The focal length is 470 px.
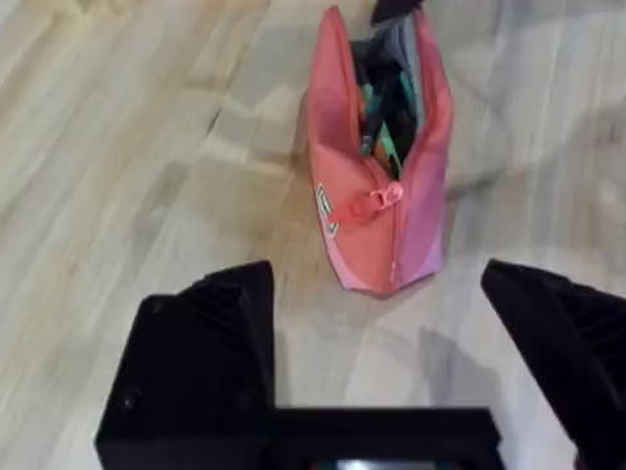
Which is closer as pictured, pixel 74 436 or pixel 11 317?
pixel 74 436

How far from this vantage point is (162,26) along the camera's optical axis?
48.8 centimetres

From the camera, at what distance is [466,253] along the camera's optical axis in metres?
0.380

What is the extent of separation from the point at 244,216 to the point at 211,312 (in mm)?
253

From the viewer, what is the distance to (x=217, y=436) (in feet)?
0.354

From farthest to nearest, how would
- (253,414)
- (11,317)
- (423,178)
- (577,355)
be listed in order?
(11,317) → (423,178) → (577,355) → (253,414)

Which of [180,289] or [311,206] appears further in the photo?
[311,206]

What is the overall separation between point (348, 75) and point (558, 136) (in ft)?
0.655

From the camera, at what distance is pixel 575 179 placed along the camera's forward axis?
0.409m

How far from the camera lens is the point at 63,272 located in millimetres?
375

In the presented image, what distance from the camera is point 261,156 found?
16.56 inches

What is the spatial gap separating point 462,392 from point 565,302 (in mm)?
182

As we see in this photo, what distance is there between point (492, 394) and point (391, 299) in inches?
3.62

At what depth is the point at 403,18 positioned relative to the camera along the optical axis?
39.1 centimetres

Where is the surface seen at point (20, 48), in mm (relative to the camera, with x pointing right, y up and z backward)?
(-309, 196, -478)

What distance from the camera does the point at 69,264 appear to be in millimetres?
378

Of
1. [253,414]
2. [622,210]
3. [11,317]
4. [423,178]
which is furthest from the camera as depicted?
[622,210]

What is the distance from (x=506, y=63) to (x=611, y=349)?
14.71 inches

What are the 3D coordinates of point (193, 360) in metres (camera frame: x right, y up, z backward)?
(-0.033, -0.035, -0.130)

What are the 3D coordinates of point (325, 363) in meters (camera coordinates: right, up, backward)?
(0.009, -0.093, -0.344)

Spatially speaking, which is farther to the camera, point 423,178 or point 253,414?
point 423,178

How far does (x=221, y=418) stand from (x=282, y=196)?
301 millimetres

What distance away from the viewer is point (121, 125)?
0.436 m
